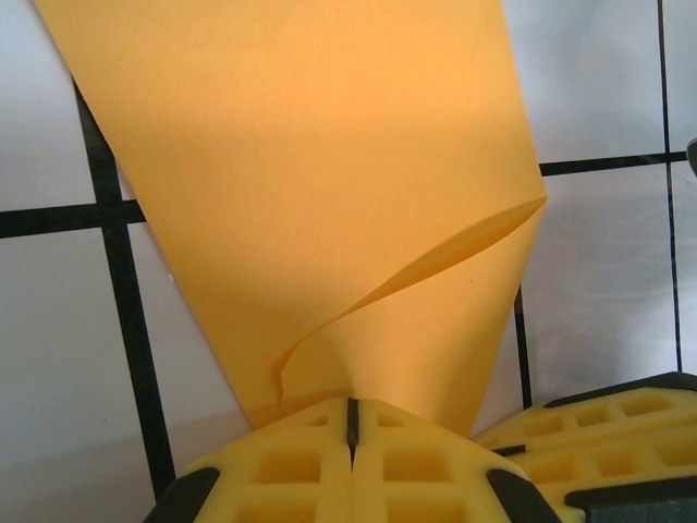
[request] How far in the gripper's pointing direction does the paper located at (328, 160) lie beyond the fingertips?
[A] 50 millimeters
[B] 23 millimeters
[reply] [B]
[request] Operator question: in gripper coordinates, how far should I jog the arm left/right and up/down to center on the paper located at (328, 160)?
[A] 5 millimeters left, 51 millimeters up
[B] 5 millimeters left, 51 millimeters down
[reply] [A]
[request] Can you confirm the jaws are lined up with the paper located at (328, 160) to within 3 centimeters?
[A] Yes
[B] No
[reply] [B]
